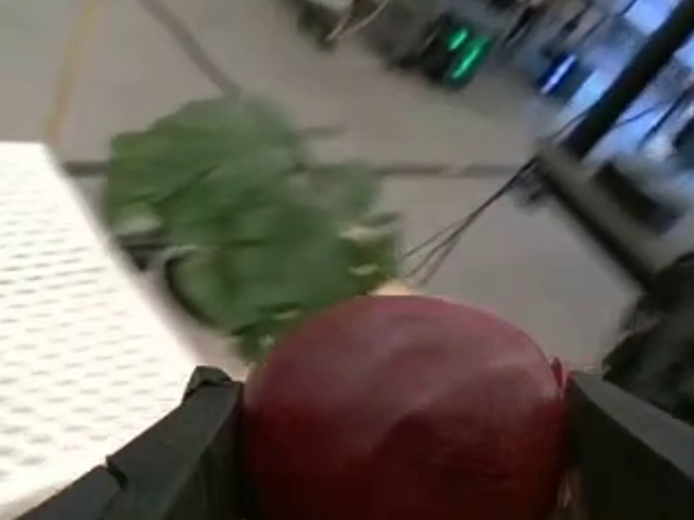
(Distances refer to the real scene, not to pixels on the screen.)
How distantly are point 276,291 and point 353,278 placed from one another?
50mm

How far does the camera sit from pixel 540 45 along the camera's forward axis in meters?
5.34

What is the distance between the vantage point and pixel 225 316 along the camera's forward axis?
394mm

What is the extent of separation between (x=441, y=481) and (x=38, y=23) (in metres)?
3.02

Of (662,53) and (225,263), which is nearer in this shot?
(225,263)

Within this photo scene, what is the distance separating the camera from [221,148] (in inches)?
15.89

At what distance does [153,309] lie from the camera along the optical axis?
0.38m

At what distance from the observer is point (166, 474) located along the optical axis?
72 mm

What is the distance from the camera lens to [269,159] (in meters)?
0.41

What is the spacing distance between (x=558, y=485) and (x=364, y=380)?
31 millimetres

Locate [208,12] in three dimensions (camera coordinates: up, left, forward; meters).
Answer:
(1.292, 0.725, 3.739)

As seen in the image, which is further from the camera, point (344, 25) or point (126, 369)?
point (344, 25)

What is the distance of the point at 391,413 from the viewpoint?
9.1 centimetres

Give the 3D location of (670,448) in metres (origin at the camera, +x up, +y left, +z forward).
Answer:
(-0.021, -0.036, 0.080)

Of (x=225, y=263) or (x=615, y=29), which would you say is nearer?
(x=225, y=263)

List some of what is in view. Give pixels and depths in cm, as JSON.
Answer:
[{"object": "dark red ball", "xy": [402, 450], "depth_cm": 9.0}]

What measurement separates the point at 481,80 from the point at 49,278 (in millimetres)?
5445

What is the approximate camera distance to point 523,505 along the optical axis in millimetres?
92
